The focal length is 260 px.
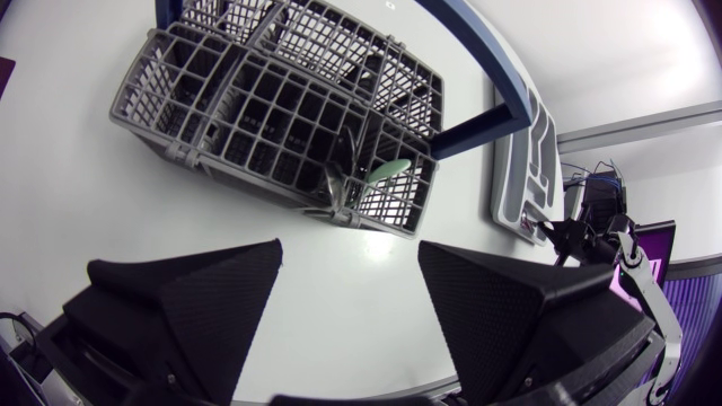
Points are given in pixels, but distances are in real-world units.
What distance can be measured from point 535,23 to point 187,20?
0.852 m

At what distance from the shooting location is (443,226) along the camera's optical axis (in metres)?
0.354

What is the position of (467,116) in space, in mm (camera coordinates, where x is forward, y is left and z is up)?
(414, -210, 121)

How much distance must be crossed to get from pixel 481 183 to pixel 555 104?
2.742ft

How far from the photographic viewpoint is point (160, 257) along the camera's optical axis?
189 mm

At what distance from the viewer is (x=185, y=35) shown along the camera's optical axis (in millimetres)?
117

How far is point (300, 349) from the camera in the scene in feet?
0.789

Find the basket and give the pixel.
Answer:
(283,103)

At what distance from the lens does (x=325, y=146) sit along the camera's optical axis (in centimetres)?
15.6

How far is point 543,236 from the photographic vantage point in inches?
19.71

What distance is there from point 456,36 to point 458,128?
0.087 metres

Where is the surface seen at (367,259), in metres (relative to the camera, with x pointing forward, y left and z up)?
(0.291, -0.020, -0.089)

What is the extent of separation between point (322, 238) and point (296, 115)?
160 mm

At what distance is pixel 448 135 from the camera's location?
0.169 m

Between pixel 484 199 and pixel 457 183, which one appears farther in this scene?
pixel 484 199

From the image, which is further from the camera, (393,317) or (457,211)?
(457,211)

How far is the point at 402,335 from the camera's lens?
303mm

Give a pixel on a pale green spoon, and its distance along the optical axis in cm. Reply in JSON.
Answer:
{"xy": [389, 173], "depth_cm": 15.1}
